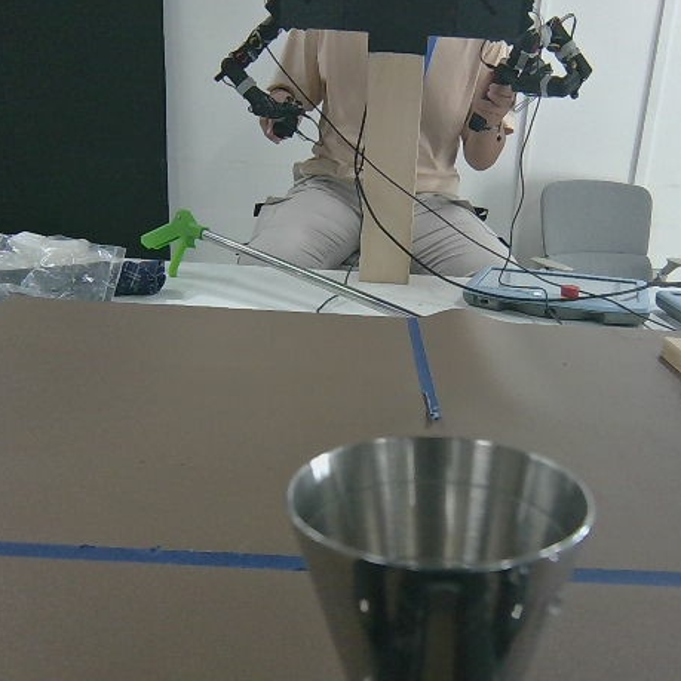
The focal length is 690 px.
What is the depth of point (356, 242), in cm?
162.0
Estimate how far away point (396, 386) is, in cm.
50.5
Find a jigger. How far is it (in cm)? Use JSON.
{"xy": [451, 589], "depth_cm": 15.9}
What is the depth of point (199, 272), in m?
1.286
